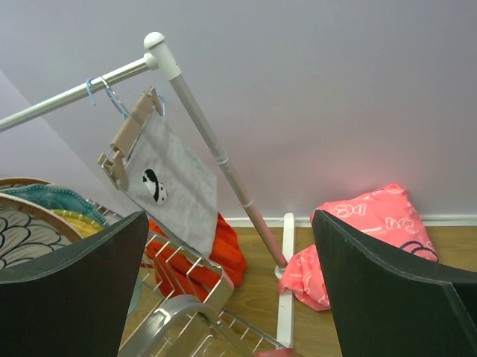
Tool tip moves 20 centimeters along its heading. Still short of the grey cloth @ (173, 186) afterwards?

Yes

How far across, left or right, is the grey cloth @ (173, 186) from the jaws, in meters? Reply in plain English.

The sideways correction needed to align the end effector with the grey cloth @ (173, 186) is 0.119 meters left.

